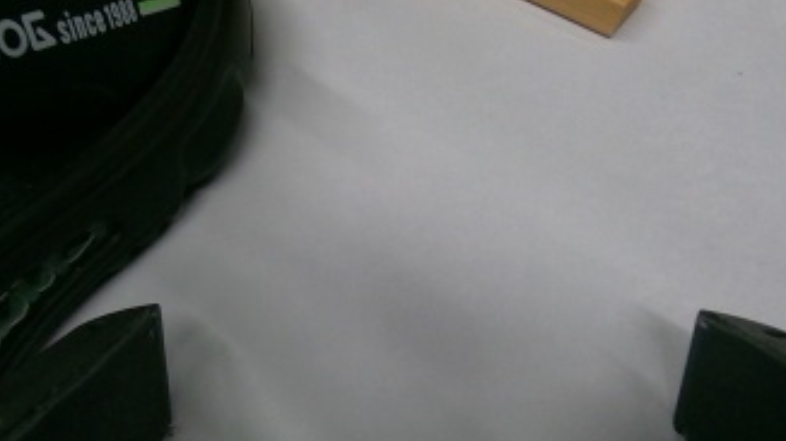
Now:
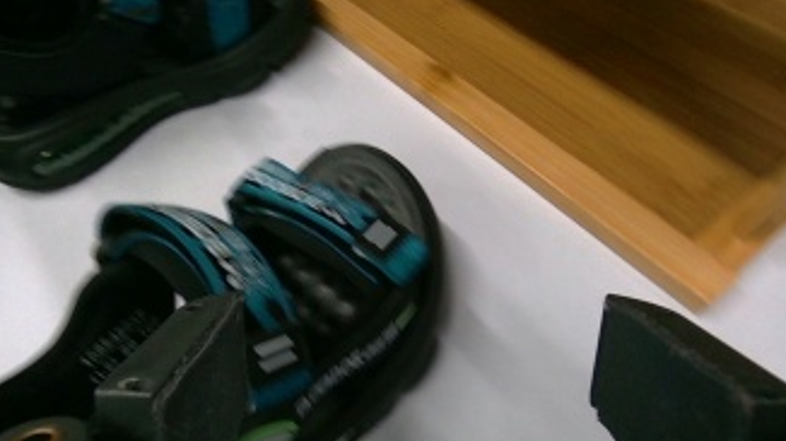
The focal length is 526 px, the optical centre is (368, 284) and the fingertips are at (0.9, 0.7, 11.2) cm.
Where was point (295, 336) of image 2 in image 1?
out of view
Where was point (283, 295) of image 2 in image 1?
out of view
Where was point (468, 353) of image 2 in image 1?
[301, 121]
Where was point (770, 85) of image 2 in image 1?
out of view
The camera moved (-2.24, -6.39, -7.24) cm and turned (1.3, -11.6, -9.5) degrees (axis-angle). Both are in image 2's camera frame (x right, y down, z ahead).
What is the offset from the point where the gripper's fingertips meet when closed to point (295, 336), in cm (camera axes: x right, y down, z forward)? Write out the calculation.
In image 1: out of view, so can't triangulate
Estimated depth ~ 14.1 cm
Right of the camera = (x - centre x) * depth / focal length = (295 - 368) * 14.1 / 526 = -2.0 cm
Down from the camera = (y - centre y) * depth / focal length = (336 - 284) * 14.1 / 526 = 1.4 cm
Offset = (right, down, depth) - fingertips = (-2.0, 1.4, 14.1) - (0.9, 0.7, 11.2) = (-2.9, 0.7, 2.9) cm
Between the fingers? no
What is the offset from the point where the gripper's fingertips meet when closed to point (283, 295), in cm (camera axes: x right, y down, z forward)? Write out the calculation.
In image 1: out of view, so can't triangulate
Estimated depth ~ 14.5 cm
Right of the camera = (x - centre x) * depth / focal length = (283 - 368) * 14.5 / 526 = -2.3 cm
Down from the camera = (y - centre y) * depth / focal length = (295 - 284) * 14.5 / 526 = 0.3 cm
Offset = (right, down, depth) - fingertips = (-2.3, 0.3, 14.5) - (0.9, 0.7, 11.2) = (-3.2, -0.4, 3.3) cm
Between the fingers? no
